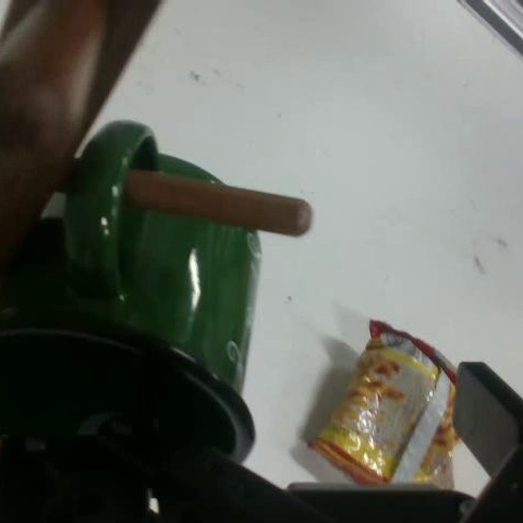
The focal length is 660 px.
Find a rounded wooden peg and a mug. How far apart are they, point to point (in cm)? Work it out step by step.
Rounded wooden peg: pixel (216, 203), depth ≈ 15.8 cm
Mug: pixel (171, 272), depth ≈ 18.2 cm
Offset across the image ≈ 2.1 cm
Depth offset = 18.2 - 15.8 = 2.4 cm
Straight-line distance = √(offset across the image² + depth offset²) = √(2.1² + 2.4²) = 3.2 cm
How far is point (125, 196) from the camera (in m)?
0.16
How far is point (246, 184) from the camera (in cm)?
39.1
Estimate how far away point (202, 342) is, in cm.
17.8
